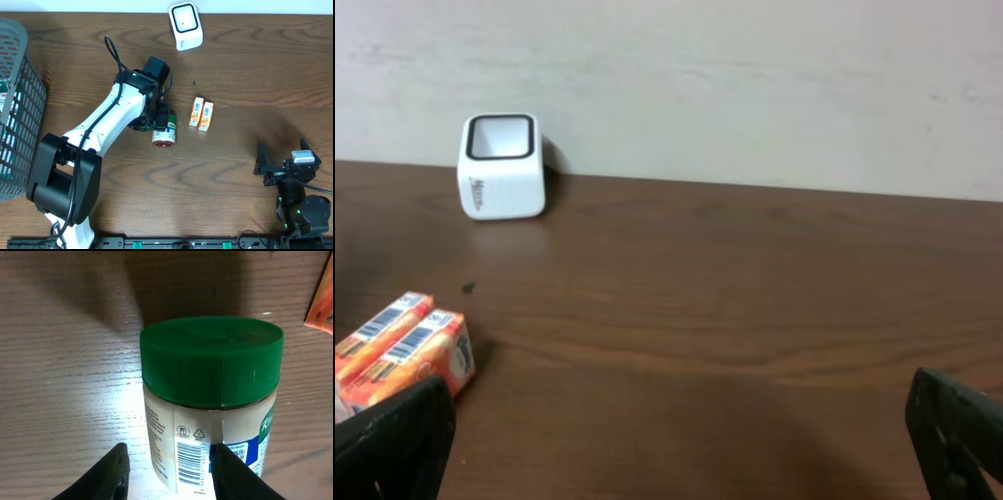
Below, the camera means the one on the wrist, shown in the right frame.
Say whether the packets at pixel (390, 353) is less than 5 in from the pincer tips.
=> no
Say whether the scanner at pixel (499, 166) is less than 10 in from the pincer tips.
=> no
